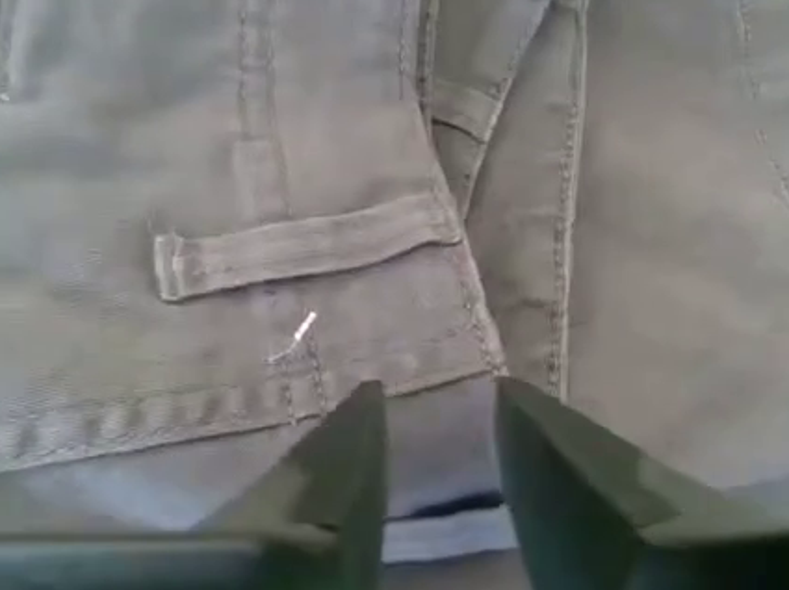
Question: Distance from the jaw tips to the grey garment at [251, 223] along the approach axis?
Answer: 3.2 cm

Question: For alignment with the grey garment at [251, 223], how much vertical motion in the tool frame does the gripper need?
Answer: up by 2.9 cm

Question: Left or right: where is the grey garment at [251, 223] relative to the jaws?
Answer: left

